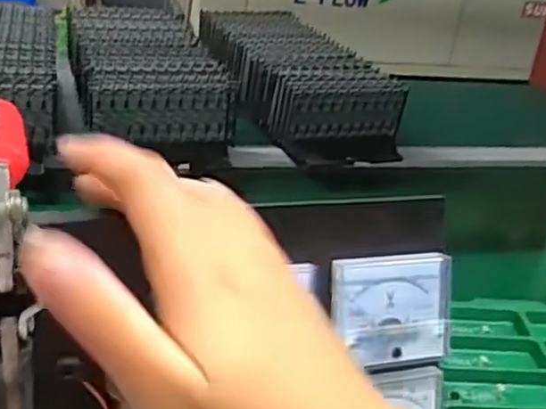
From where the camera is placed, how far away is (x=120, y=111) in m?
0.821

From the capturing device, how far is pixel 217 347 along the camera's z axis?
20.2 cm

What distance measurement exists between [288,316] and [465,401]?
38.7 cm

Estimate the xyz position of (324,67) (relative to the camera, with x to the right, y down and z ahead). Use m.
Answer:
(0.070, -0.187, 0.975)

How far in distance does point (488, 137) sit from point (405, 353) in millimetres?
1041

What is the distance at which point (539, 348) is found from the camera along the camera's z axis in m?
0.612

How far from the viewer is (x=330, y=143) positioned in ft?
3.060

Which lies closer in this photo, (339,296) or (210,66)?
(339,296)

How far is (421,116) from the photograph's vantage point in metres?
1.527

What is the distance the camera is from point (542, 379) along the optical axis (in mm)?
588

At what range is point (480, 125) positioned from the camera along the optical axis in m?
1.371

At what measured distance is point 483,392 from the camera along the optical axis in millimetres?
565

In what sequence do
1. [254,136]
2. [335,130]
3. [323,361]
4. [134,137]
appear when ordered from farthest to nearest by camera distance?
[254,136], [335,130], [134,137], [323,361]

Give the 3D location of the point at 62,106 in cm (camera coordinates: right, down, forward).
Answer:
(-30.4, -14.2, 103.1)

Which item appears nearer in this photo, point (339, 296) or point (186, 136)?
point (339, 296)

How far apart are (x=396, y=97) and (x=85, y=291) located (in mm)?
800

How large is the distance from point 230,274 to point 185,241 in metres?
0.017

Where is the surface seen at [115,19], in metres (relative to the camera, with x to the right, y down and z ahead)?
(-0.239, -0.281, 1.080)

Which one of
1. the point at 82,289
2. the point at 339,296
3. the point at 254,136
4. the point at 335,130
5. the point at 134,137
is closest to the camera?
the point at 82,289

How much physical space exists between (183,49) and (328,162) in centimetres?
25.5

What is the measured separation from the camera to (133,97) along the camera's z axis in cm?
82.0

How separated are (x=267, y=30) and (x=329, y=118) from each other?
27.1 cm

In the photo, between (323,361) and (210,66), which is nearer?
(323,361)
